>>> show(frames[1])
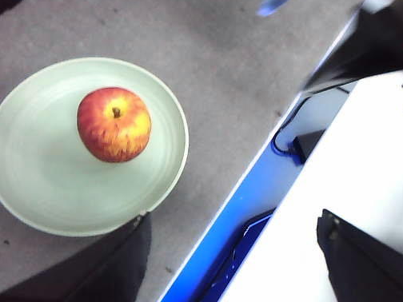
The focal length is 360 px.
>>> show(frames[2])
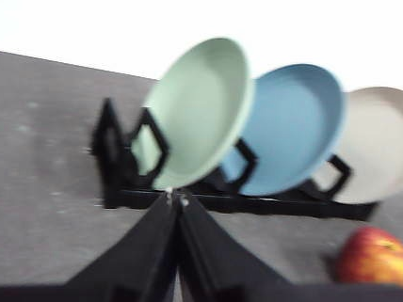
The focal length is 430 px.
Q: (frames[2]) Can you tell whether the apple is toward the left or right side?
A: right
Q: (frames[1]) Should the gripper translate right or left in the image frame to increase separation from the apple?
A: right
